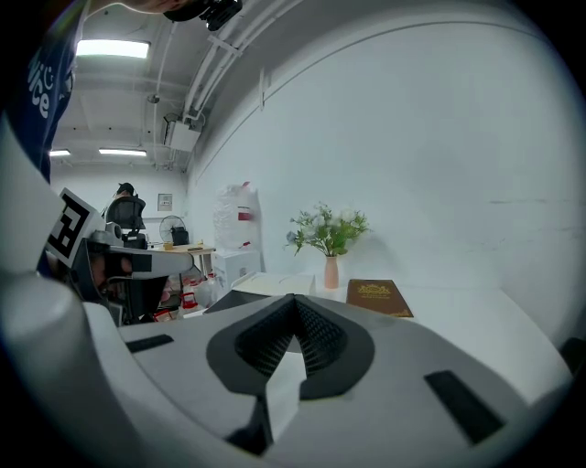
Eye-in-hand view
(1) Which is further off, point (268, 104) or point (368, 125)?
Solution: Point (268, 104) lies farther out.
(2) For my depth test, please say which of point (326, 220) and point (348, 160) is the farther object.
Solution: Point (348, 160) is farther.
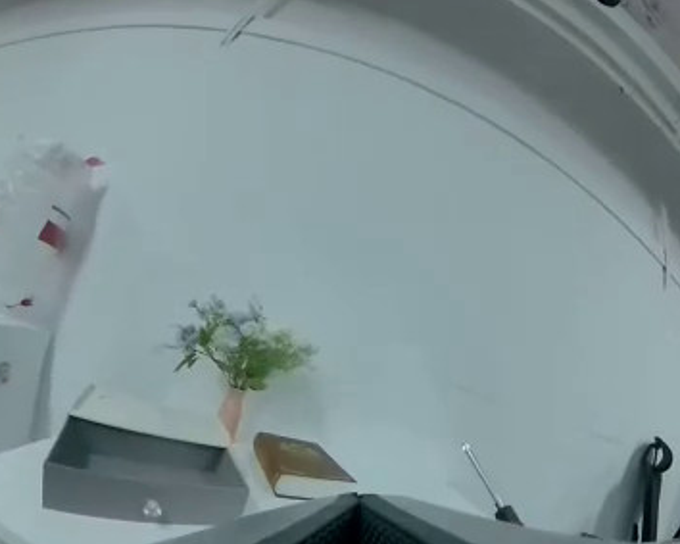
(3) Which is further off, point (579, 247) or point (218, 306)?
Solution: Point (579, 247) lies farther out.
